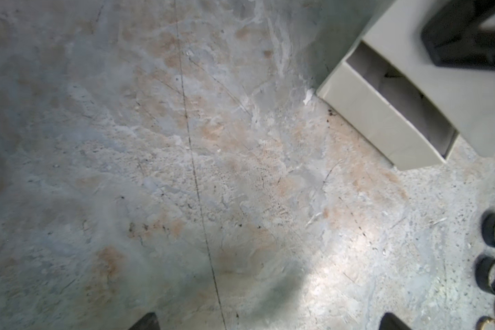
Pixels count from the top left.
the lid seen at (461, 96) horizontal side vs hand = right
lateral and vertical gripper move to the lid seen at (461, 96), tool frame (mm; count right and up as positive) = (77, 77)
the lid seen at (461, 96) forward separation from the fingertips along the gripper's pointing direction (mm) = 36
